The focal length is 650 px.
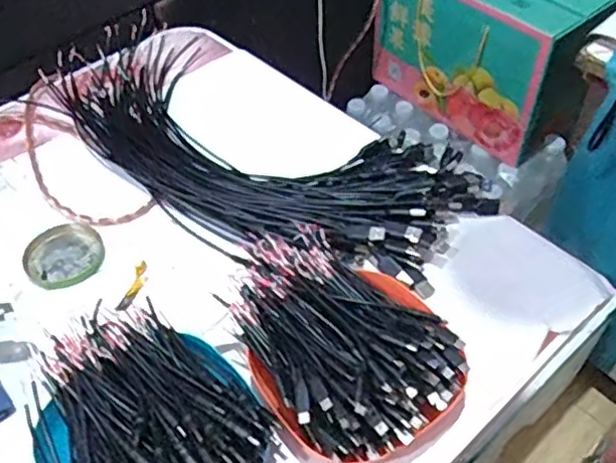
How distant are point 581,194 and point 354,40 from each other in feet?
1.484

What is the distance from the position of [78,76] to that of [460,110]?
0.608m

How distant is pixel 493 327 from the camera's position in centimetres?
50.9

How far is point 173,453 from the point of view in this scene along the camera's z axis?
15.59 inches

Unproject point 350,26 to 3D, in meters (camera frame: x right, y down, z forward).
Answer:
(0.069, -0.328, 1.044)

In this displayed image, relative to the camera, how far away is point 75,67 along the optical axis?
730 millimetres

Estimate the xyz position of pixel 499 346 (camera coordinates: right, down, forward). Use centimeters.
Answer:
(14.7, 8.8, 50.0)

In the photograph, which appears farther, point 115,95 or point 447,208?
point 115,95

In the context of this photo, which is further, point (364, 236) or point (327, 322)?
point (364, 236)

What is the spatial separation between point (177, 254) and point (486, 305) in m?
0.264

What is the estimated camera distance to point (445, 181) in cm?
59.0

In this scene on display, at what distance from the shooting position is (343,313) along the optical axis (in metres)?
0.448

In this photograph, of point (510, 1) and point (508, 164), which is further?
point (508, 164)

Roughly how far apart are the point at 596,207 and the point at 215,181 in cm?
49.8

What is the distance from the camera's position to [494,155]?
1056 mm

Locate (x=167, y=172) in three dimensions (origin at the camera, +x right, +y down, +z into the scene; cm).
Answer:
(-13.2, -5.5, 61.1)

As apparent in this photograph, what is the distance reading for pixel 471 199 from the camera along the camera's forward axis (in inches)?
22.95

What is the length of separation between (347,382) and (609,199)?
536 mm

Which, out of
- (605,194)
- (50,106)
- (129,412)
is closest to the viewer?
(129,412)

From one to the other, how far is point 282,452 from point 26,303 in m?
0.253

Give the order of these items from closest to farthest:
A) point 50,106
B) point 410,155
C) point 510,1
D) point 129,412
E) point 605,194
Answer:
point 129,412
point 410,155
point 50,106
point 605,194
point 510,1

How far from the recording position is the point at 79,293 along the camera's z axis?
54.8cm

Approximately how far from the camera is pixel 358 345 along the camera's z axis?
42.7cm
